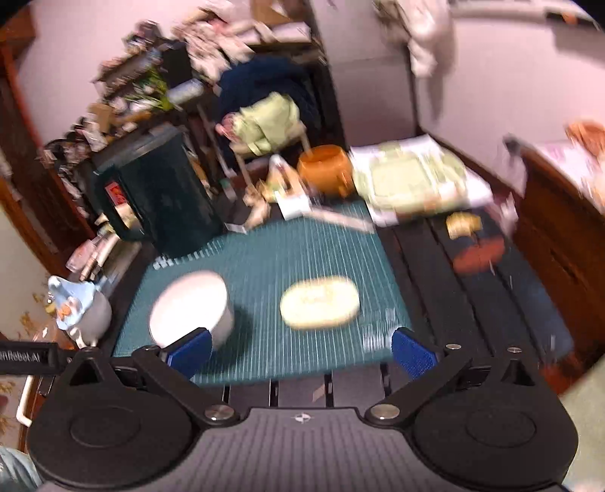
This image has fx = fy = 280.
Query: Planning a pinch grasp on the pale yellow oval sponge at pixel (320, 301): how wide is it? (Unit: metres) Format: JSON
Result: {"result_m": 0.098}
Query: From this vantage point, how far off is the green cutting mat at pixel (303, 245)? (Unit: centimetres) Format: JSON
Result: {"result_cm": 45.1}
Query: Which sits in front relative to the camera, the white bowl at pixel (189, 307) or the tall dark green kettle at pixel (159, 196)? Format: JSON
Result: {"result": "white bowl"}
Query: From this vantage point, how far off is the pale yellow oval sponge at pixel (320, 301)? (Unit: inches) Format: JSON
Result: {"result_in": 13.4}
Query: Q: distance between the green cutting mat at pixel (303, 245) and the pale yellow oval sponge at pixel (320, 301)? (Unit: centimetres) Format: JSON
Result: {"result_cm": 13.5}
